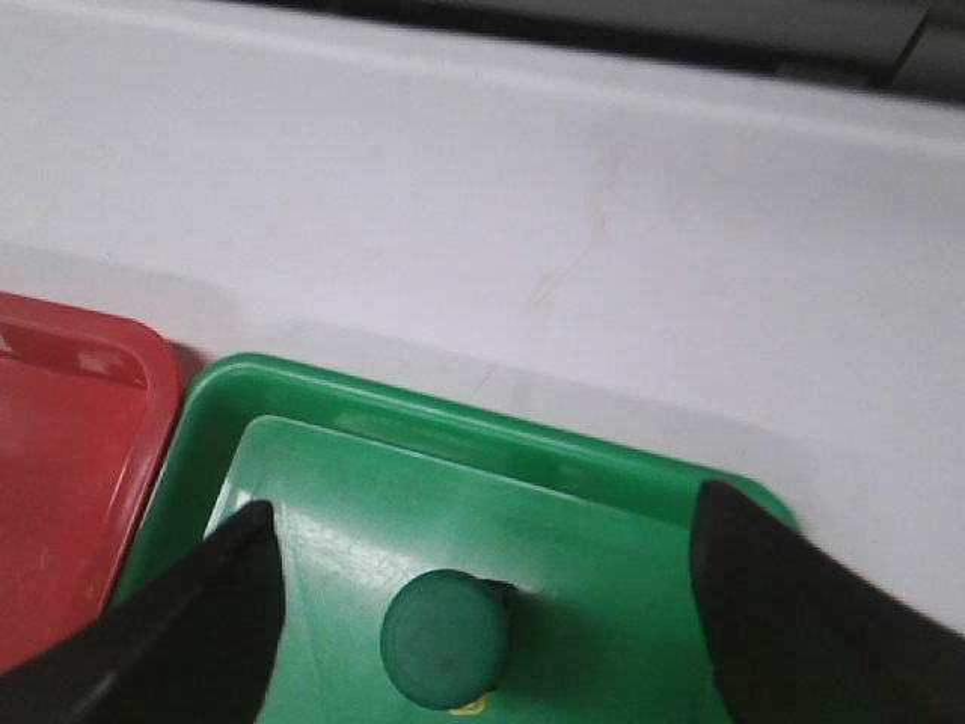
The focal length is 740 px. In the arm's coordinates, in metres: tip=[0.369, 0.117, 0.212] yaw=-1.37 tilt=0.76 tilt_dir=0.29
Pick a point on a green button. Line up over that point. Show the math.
Green button: at (444, 626)
Going straight down, the gripper lands at: (536, 614)
Error right in the picture ≈ -0.025 m
Error up in the picture ≈ -0.007 m
Picture right, in the arm's axes = (cos(yaw), sin(yaw)) = (cos(-1.37), sin(-1.37)) = (0.199, -0.980)
Picture up, in the arm's axes = (-sin(yaw), cos(yaw)) = (0.980, 0.199)
Move = error right · picture right + error up · picture up = -0.025 · (0.199, -0.980) + (-0.007) · (0.980, 0.199) = (-0.012, 0.023) m
New position = tip + move = (0.369, 0.117) + (-0.012, 0.023) = (0.357, 0.140) m
Length of the move = √((-0.012)² + 0.023²) = 0.026 m
Already lined up (within 0.02 m)? 0.026 ≥ 0.02, so no
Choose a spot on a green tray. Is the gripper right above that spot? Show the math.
Green tray: at (394, 483)
Going straight down, the gripper lands at: (536, 614)
Error right in the picture ≈ -0.057 m
Error up in the picture ≈ 0.051 m
Picture right, in the arm's axes = (cos(yaw), sin(yaw)) = (cos(-1.37), sin(-1.37)) = (0.199, -0.980)
Picture up, in the arm's axes = (-sin(yaw), cos(yaw)) = (0.980, 0.199)
Move = error right · picture right + error up · picture up = -0.057 · (0.199, -0.980) + 0.051 · (0.980, 0.199) = (0.039, 0.066) m
New position = tip + move = (0.369, 0.117) + (0.039, 0.066) = (0.408, 0.183) m
Length of the move = √(0.039² + 0.066²) = 0.077 m
Lined up (within 0.02 m)? 0.077 ≥ 0.02, so no
